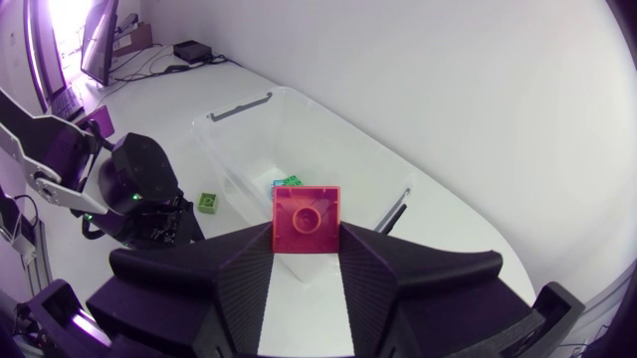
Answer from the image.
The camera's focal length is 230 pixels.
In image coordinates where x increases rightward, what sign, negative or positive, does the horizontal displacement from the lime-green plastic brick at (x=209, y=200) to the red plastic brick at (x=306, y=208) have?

positive

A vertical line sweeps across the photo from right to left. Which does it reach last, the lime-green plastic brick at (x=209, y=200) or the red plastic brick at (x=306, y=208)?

the lime-green plastic brick

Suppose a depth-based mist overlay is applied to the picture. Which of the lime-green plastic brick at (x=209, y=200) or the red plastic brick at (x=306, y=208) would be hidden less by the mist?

the red plastic brick

